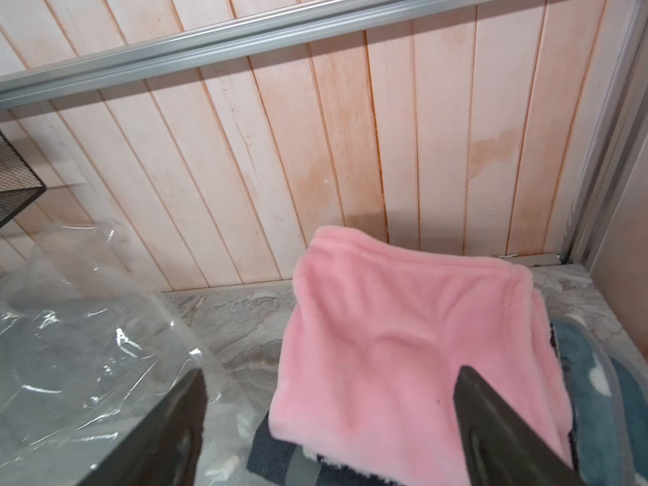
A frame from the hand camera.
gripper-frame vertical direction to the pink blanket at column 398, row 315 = Down.
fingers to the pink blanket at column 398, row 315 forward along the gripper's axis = 7in.
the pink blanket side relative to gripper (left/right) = Right.
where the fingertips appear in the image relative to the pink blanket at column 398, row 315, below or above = Below.
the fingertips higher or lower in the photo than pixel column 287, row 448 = Higher.
